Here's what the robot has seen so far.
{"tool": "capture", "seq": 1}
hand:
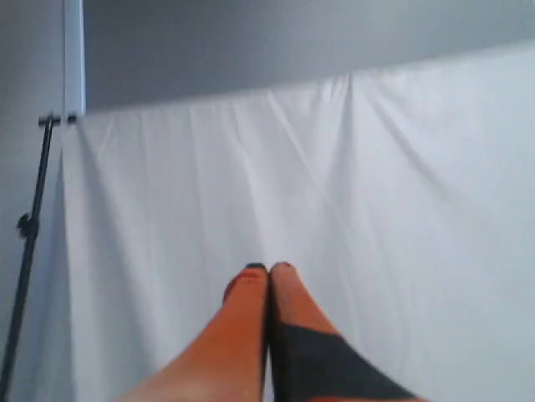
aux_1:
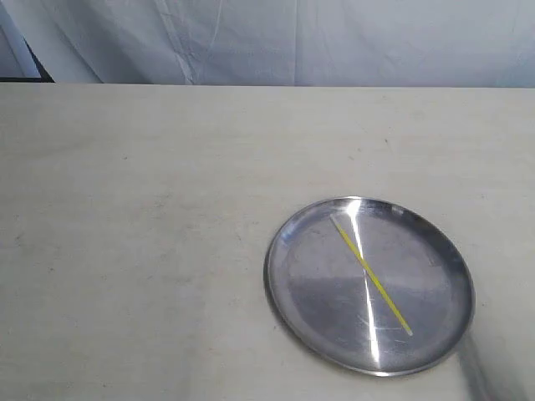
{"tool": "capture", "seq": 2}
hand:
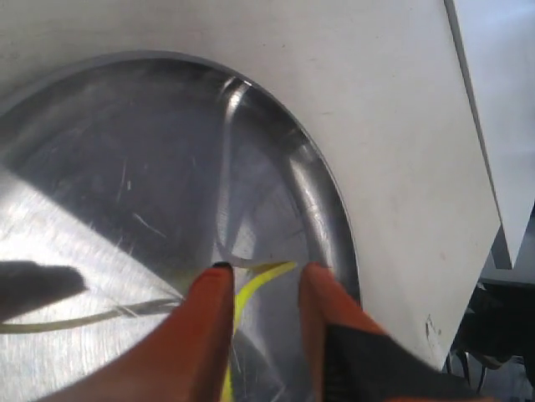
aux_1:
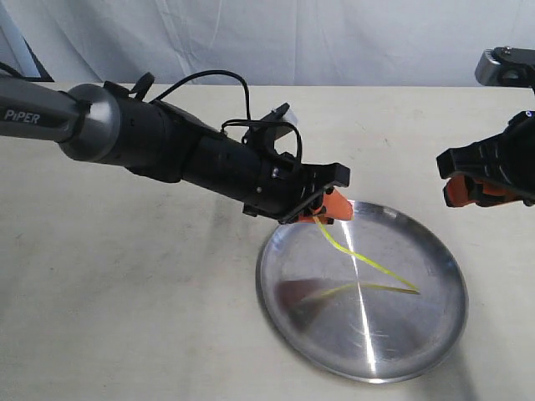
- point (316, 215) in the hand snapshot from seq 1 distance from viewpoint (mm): 597
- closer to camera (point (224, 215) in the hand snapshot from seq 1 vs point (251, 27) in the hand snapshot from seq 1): point (224, 215) in the hand snapshot from seq 1
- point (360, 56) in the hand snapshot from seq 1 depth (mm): 829
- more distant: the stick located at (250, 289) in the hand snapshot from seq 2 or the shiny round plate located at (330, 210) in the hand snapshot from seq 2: shiny round plate
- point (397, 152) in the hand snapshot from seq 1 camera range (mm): 632
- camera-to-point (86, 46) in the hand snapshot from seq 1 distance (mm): 809
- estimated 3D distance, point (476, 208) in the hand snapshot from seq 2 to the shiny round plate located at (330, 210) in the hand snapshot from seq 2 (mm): 359
